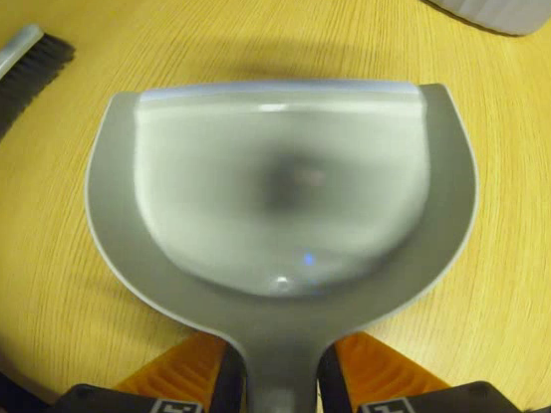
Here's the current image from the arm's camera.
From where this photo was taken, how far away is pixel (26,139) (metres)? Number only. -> 0.200
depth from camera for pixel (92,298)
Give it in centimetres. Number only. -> 17.0
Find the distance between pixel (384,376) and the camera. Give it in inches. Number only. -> 3.5
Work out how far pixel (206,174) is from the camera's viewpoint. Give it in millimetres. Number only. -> 172
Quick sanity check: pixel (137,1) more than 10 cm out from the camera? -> yes
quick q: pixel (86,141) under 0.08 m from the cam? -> no
